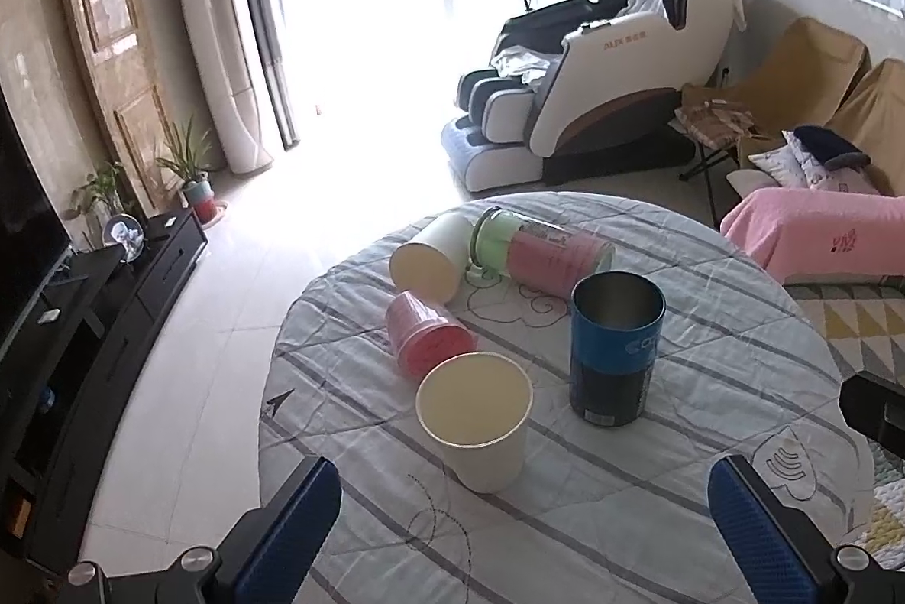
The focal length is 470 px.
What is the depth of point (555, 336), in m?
0.433
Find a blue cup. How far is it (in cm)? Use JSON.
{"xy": [618, 311], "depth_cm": 34.4}
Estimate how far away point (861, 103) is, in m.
1.185
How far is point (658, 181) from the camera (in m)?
2.006
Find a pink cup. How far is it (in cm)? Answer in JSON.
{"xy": [423, 336], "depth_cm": 36.3}
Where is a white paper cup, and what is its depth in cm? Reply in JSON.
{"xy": [427, 267], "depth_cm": 43.4}
